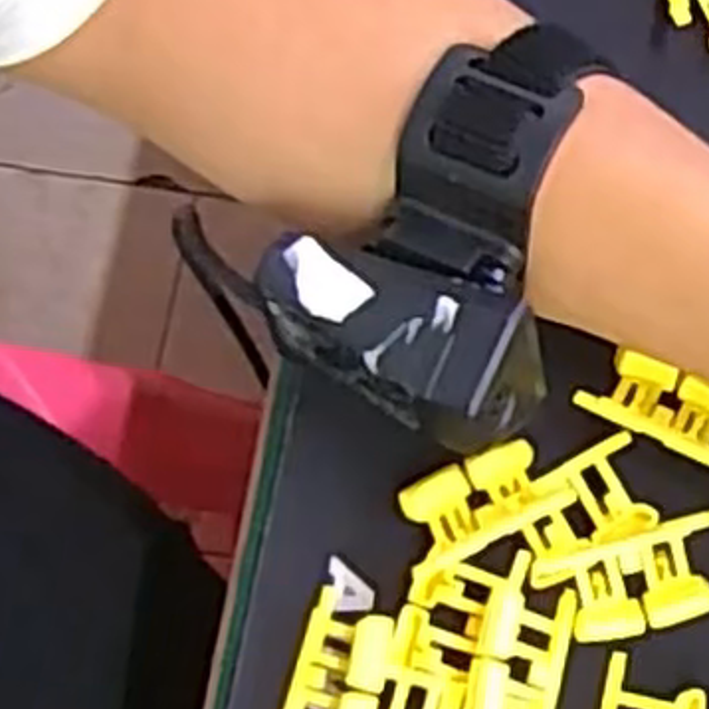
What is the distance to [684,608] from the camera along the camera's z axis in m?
0.328

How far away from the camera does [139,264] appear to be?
118.0cm

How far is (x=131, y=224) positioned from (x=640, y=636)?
3.000ft

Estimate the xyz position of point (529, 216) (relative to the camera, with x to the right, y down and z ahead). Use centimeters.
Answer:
(4.0, -3.2, 30.1)

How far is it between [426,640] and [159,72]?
0.518 ft

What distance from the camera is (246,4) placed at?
1.070 ft

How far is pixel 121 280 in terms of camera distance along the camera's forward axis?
46.24 inches

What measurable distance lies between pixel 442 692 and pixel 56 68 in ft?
0.617

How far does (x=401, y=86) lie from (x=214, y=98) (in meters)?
0.051

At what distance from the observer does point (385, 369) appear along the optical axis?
0.984 ft

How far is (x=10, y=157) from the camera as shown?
3.943 ft

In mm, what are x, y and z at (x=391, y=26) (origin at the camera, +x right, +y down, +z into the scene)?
(9, -79, 314)

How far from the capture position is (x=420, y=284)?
30.5cm

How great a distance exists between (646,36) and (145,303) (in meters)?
0.841

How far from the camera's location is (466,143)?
0.988ft

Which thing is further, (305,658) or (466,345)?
(305,658)

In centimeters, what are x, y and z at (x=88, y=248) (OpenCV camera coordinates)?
(-22.7, -9.3, 118.7)

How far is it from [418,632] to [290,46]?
0.149 m

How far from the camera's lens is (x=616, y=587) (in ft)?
1.090
